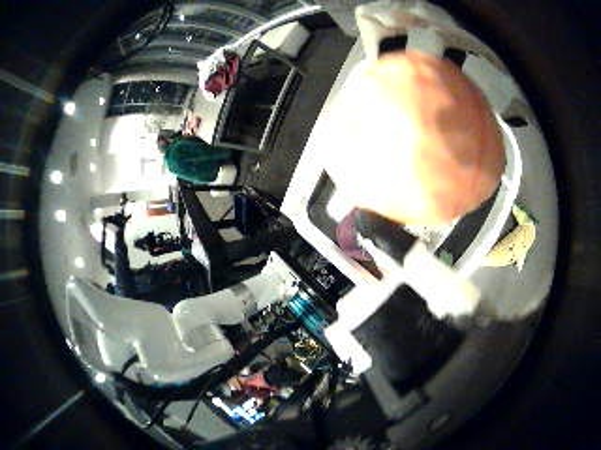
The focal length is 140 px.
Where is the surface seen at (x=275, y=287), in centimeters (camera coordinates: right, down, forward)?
(-6.6, 19.6, 39.2)

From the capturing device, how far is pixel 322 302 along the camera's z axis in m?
0.360

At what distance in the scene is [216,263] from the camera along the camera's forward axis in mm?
503

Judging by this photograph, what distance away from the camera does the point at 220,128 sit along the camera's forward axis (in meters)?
0.860

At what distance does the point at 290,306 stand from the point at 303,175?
16.63 inches

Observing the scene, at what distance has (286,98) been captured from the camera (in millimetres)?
1182

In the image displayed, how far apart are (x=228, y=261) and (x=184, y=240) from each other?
0.615m

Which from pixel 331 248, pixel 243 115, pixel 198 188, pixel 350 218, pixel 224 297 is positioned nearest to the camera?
pixel 350 218

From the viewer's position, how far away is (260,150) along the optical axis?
1.268 m

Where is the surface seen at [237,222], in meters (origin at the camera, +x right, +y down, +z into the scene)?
(-0.594, 0.004, 1.337)

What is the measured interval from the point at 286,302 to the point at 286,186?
1.068 meters

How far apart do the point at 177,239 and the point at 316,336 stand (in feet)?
3.680

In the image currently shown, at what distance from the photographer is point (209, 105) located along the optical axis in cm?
95.1

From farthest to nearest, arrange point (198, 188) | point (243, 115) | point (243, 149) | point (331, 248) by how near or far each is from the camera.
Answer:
point (243, 115), point (243, 149), point (198, 188), point (331, 248)

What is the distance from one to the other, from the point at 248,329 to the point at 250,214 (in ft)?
3.263

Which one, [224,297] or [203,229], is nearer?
[224,297]

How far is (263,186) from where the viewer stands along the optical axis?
59.55 inches

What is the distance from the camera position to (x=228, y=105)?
763mm

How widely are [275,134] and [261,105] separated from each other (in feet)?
1.159

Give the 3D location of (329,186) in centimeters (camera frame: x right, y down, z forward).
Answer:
(7.3, -8.0, 31.2)

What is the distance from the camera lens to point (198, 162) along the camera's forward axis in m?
1.343

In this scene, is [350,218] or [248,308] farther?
[248,308]
